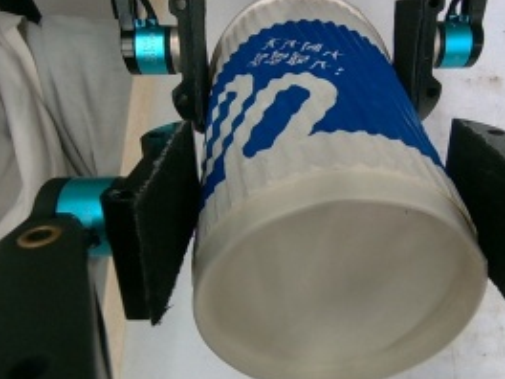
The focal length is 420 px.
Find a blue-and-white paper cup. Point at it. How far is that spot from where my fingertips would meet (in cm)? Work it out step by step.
Where the fingertips would meet: pixel (322, 195), depth ~ 11.2 cm
Blue-and-white paper cup: pixel (341, 263), depth ~ 7.6 cm
Ahead = object depth - fingertip depth = 7.6 - 11.2 = -3.6 cm
Right of the fingertips ~ 0.1 cm
Down from the fingertips ~ 1.0 cm
Total distance = sqrt(ahead**2 + right**2 + down**2) = sqrt((-3.6)**2 + 0.1**2 + 1.0**2) = 3.7 cm
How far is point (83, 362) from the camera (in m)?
0.047
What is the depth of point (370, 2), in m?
0.271
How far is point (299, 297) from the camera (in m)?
0.080
